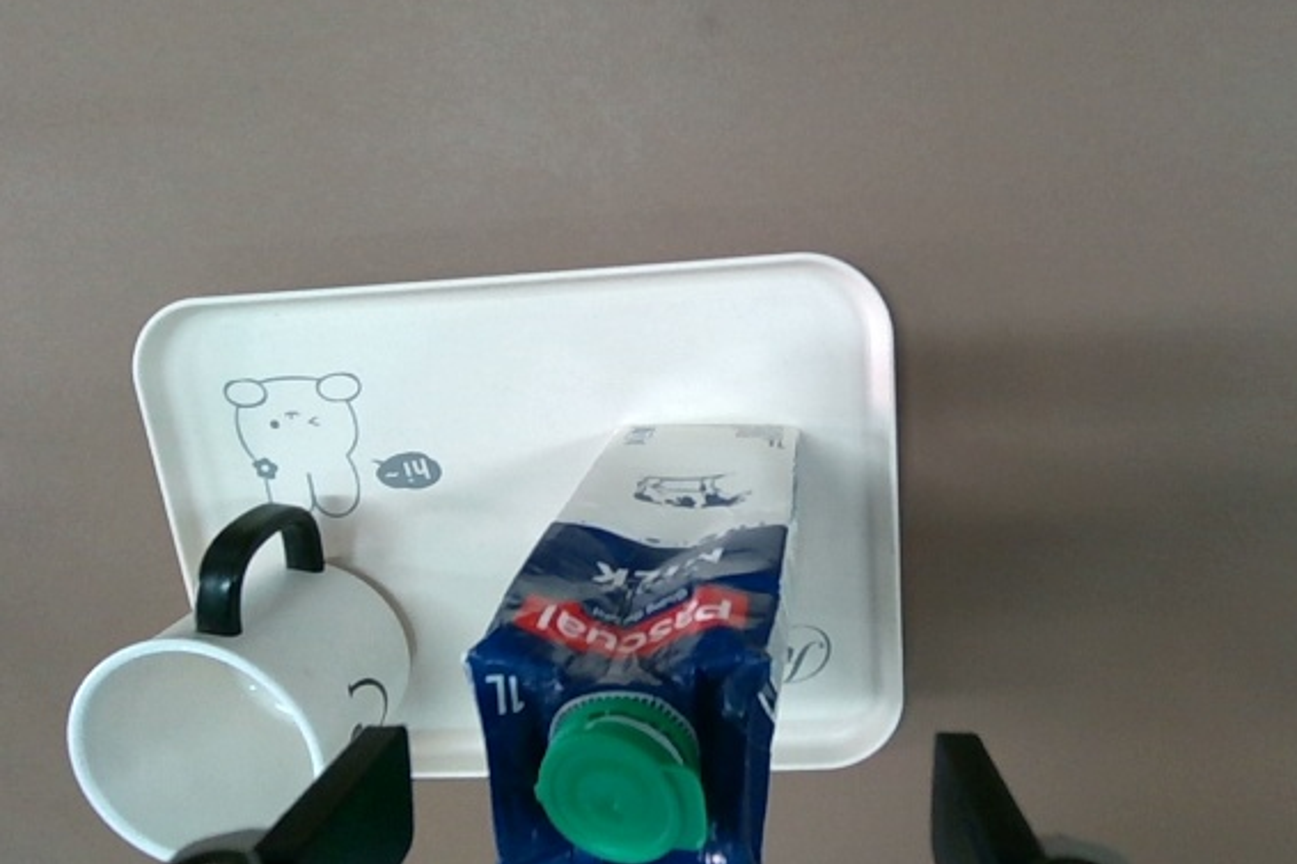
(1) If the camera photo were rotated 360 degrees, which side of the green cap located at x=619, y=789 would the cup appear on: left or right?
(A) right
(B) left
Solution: B
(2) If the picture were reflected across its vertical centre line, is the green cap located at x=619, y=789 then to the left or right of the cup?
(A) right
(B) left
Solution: B
